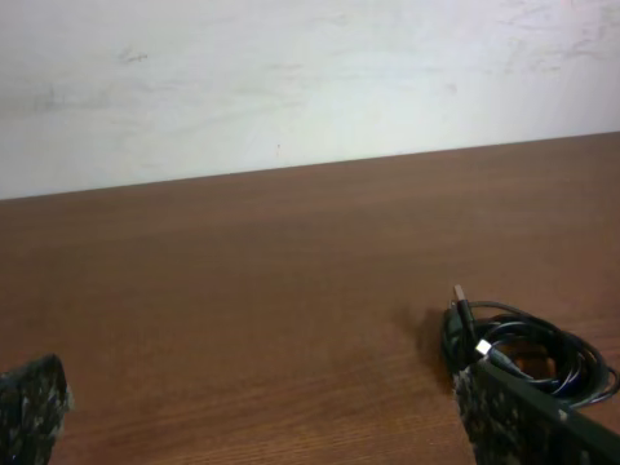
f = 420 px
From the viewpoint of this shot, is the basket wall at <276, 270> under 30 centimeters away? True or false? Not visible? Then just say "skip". skip
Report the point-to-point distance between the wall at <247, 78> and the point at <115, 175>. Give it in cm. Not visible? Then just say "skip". 23.1 centimeters.
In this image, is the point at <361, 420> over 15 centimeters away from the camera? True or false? True.
